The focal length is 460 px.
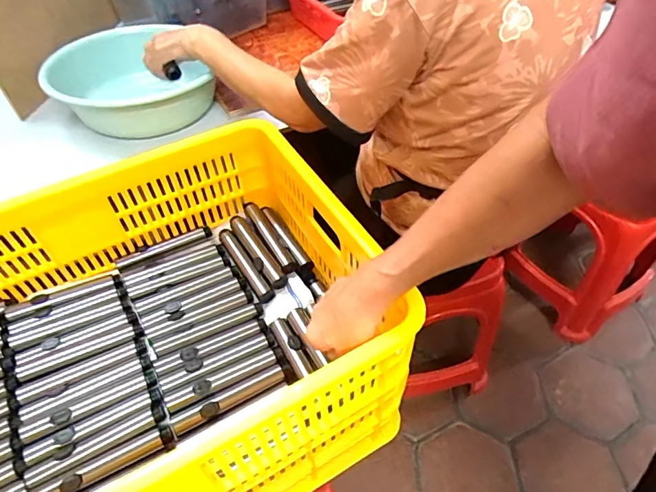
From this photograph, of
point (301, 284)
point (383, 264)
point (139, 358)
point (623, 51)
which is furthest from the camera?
point (301, 284)

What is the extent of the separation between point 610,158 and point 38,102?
3.093ft

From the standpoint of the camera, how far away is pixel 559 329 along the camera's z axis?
1248 mm

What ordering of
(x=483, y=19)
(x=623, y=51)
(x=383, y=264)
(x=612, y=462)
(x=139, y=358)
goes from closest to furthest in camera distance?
(x=623, y=51) < (x=383, y=264) < (x=483, y=19) < (x=139, y=358) < (x=612, y=462)

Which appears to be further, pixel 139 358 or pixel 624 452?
pixel 624 452

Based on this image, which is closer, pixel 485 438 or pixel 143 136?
pixel 143 136

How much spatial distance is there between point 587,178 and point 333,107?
0.372 meters

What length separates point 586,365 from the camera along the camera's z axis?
3.925ft

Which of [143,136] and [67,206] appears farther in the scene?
[143,136]

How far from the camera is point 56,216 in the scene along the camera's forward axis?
2.024ft

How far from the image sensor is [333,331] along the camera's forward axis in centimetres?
44.7

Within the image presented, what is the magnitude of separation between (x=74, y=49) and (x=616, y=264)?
1287 mm

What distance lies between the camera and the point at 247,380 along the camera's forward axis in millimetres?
566

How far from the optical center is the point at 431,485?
101.2 centimetres

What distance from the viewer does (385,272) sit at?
408mm

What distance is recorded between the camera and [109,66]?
0.888 metres

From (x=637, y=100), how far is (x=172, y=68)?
0.729m

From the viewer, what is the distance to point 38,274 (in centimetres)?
65.9

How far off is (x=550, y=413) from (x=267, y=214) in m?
0.885

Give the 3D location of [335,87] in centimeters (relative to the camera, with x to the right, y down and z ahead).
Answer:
(1.0, -19.8, 57.4)

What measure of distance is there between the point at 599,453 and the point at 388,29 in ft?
3.476

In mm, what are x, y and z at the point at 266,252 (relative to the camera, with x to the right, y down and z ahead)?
(-93, 10, 692)

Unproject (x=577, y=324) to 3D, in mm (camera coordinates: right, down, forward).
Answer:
(650, 206, 1196)
